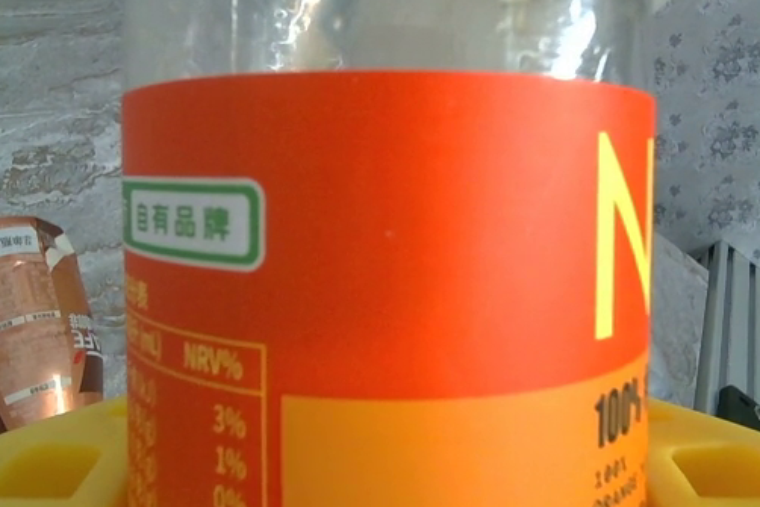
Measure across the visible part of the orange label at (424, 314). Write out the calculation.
Physical size ≈ 5.1 cm
Edges: (129, 314), (648, 314)
Size in pixels = 648 - 129 = 519 px
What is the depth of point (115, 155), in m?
0.406
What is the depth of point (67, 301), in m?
0.278
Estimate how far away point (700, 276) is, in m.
0.614
